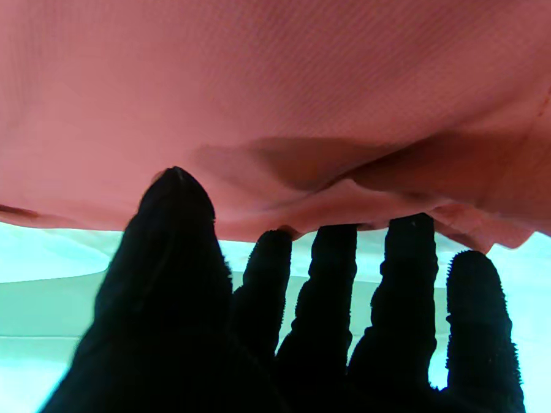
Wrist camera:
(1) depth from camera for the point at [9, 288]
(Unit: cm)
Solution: ~40.1 cm
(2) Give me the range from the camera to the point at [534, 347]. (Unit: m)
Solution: ~0.214 m
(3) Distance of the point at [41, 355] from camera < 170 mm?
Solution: No
